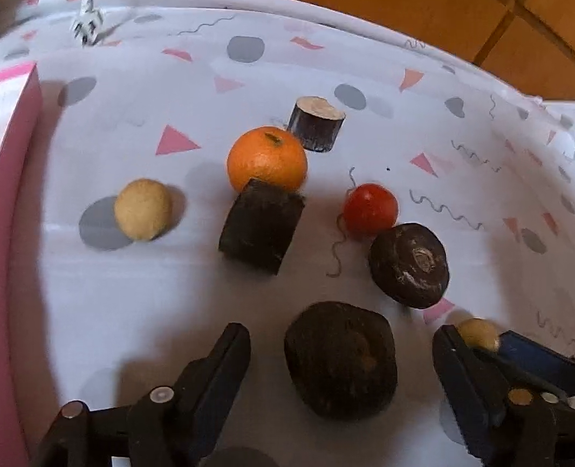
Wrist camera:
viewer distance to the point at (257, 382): 0.116 m
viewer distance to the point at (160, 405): 0.072 m
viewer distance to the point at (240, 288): 0.138 m
